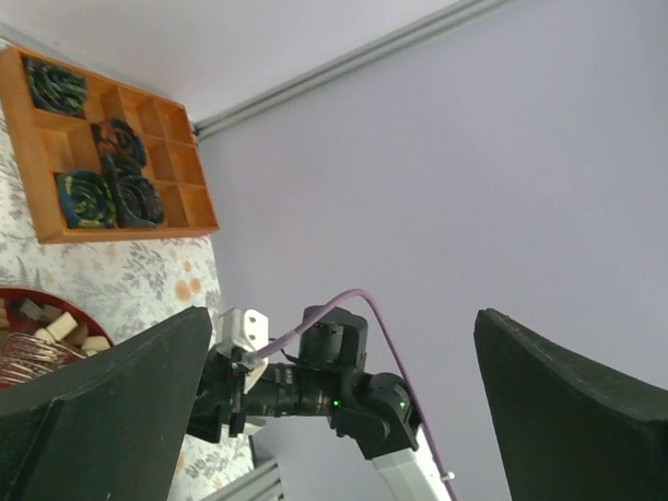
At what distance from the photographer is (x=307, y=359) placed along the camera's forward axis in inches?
19.82

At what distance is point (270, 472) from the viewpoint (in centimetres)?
92.4

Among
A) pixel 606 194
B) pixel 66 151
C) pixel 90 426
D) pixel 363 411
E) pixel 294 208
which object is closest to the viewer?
pixel 90 426

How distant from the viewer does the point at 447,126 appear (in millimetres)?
892

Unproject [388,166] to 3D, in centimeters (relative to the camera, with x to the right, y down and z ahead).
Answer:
(10.8, -16.4, 92.6)

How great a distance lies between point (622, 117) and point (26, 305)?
3.052ft

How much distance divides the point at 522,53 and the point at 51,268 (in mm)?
849

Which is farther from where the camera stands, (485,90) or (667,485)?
(485,90)

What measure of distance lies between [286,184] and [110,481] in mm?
934

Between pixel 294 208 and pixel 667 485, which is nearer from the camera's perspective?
pixel 667 485

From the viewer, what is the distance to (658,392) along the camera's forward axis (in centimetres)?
8.0

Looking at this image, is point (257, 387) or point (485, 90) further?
point (485, 90)

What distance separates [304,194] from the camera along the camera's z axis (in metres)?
0.986

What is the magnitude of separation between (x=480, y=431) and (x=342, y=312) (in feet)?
1.524

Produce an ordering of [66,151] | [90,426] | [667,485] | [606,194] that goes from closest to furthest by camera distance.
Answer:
1. [667,485]
2. [90,426]
3. [66,151]
4. [606,194]

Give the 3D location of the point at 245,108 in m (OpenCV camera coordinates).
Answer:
(-0.193, -0.310, 1.040)

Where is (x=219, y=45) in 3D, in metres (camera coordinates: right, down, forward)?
(-0.202, -0.362, 0.839)

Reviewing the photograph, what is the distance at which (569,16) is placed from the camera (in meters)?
0.831

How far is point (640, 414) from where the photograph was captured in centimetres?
6.7

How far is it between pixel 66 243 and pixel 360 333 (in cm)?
44.1

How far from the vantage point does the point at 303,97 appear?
101.0cm

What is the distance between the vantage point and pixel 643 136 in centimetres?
77.0

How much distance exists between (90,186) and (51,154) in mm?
71
